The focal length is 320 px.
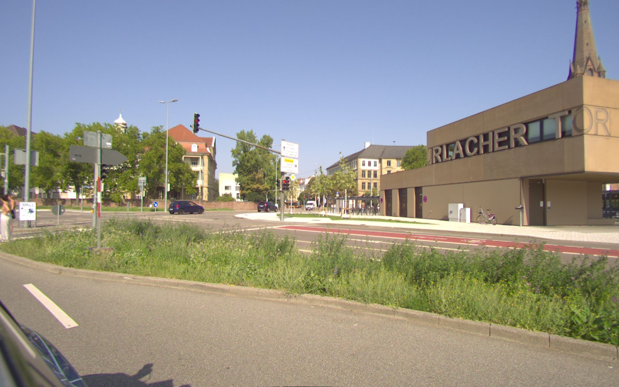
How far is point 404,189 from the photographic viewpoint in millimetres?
32074

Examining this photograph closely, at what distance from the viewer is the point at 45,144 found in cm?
6882

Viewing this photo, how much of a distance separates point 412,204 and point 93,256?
27.5 meters

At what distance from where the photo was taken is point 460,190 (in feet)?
78.6

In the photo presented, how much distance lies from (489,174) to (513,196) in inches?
89.6

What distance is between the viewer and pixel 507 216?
19.9 metres

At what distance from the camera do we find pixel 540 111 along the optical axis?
1787cm

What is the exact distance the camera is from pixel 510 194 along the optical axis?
19.8 metres

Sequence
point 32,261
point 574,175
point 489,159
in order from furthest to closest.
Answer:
point 489,159 → point 574,175 → point 32,261

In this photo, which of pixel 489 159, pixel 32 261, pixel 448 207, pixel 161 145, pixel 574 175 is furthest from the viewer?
pixel 161 145

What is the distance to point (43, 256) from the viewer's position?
749 cm

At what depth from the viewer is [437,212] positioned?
86.9 feet

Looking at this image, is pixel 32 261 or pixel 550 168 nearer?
pixel 32 261

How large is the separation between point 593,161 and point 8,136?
102412 mm

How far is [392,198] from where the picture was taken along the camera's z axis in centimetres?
3405

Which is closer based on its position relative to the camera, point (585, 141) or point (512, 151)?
point (585, 141)

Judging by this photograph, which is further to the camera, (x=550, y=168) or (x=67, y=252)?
(x=550, y=168)

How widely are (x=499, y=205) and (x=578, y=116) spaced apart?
646 cm

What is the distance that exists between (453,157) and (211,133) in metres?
18.0

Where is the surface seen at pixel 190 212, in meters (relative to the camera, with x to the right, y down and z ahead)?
(-12.26, 2.05, 34.38)

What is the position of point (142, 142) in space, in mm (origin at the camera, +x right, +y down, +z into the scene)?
(-37097, -11098, 73788)

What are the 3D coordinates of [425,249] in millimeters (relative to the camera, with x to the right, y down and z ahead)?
(3812, 1732, 10121)

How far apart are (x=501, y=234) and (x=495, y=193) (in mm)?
6896
